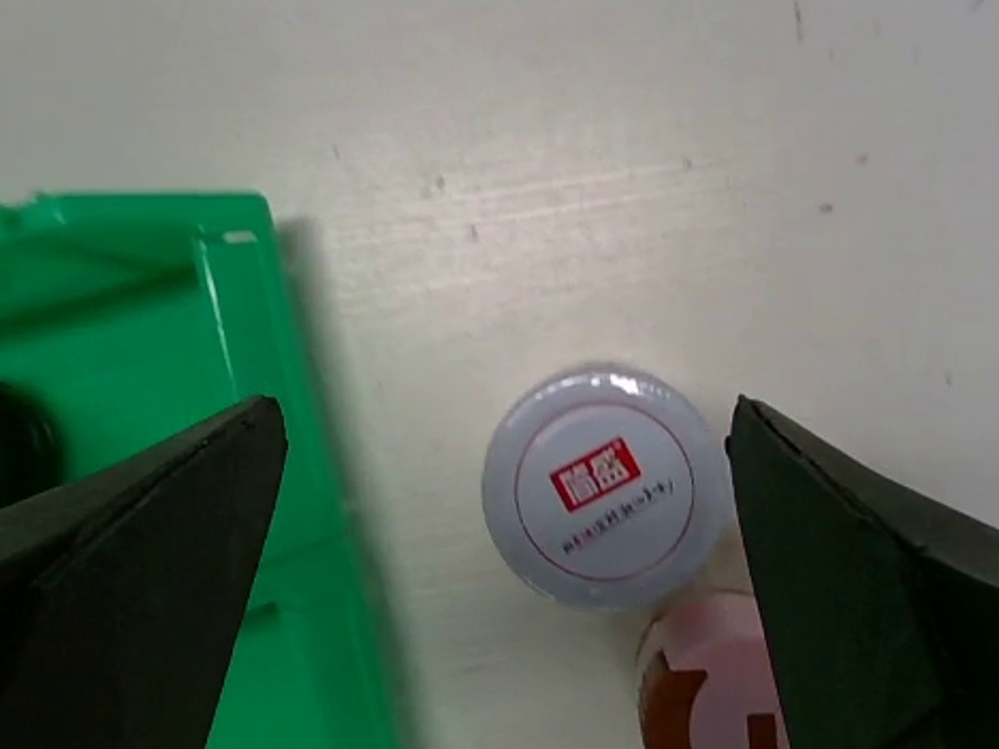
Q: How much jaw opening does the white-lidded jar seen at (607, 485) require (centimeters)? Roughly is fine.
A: About 6 centimeters.
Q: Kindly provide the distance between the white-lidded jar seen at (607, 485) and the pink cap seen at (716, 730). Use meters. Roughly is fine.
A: About 0.06 meters.
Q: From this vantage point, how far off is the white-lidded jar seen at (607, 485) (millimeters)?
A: About 207 millimeters.
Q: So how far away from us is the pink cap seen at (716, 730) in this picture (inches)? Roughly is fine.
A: About 8 inches.
